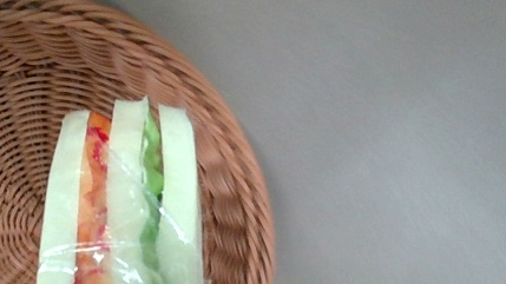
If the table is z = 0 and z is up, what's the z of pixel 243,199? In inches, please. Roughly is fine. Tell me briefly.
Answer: Measured up from the table, pixel 243,199 is at 2 inches.
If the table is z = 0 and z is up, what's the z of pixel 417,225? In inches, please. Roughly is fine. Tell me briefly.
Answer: Pixel 417,225 is 0 inches above the table.
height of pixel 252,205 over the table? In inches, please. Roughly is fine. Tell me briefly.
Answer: Measured up from the table, pixel 252,205 is at 2 inches.
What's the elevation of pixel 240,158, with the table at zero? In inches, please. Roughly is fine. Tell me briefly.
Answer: Pixel 240,158 is 2 inches above the table.
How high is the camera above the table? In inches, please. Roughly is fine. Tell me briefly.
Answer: The lens's height over the table is 12 inches.
